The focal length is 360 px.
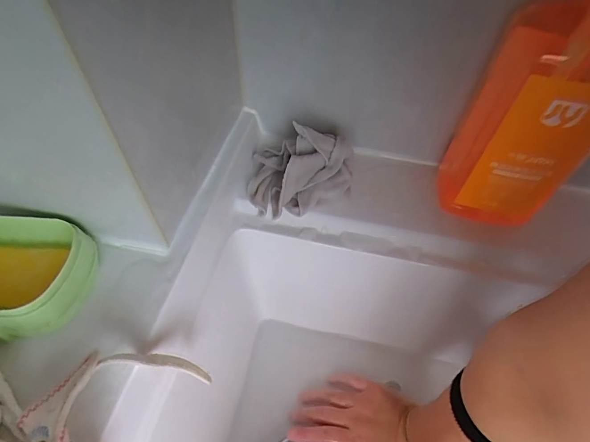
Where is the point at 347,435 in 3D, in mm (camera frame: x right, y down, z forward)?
(59, 239, 396)

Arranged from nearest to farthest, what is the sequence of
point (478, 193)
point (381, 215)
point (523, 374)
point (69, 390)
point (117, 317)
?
point (69, 390) < point (523, 374) < point (117, 317) < point (478, 193) < point (381, 215)

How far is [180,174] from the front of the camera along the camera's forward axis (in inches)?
15.75

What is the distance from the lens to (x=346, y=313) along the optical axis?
442 millimetres

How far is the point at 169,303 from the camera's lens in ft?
0.905

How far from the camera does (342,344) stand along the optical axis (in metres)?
0.476

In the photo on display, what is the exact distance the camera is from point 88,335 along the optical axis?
252 mm

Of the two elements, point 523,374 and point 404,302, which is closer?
point 523,374

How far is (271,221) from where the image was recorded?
1.196 feet

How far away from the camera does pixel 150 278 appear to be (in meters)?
0.279

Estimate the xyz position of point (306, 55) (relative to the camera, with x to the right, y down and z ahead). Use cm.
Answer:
(1.1, -16.0, 34.5)

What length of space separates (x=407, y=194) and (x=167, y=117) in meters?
0.270

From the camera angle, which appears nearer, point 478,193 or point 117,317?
point 117,317

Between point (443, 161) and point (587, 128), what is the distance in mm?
141

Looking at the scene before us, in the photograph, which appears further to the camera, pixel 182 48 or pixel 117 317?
pixel 182 48

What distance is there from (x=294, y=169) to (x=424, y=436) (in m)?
0.311

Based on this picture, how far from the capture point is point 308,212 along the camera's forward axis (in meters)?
0.359

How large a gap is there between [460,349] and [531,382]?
0.222 m

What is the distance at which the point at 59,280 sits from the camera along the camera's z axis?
0.248 metres

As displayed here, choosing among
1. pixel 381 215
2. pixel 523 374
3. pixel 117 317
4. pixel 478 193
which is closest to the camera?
pixel 523 374

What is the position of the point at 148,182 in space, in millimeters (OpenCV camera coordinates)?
(-162, -43, 393)

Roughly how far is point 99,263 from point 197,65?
205 mm

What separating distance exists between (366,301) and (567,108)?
26.4 cm
